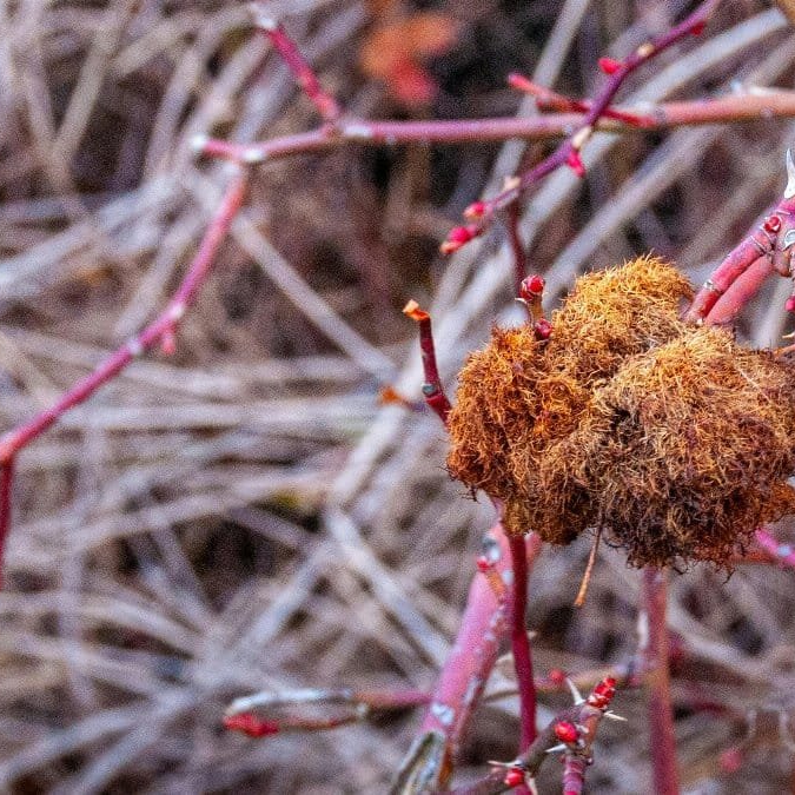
Estimate the depth separation of the red stem at column 521, row 126 relative to the spot at column 646, row 378.
(a) 16 millimeters
(b) 61 millimeters
(c) 120 millimeters
(d) 31 millimeters

c

how far away is the twig at column 521, row 640 from the camera in this shot
(a) 63 millimeters
(b) 129 millimeters
(c) 551 millimeters
(d) 267 millimeters

d

I want to know how far the spot at column 613, row 462 is from the camera.
(a) 210 millimeters
(b) 109 millimeters
(c) 29 millimeters
(d) 57 millimeters

a

Can you tell if the spot at column 551, row 411 is more than 100 millimeters away from the camera?
(a) Yes
(b) No

a

Let me know the depth of the spot at column 635, row 363.
(a) 213 millimeters
(b) 144 millimeters

a

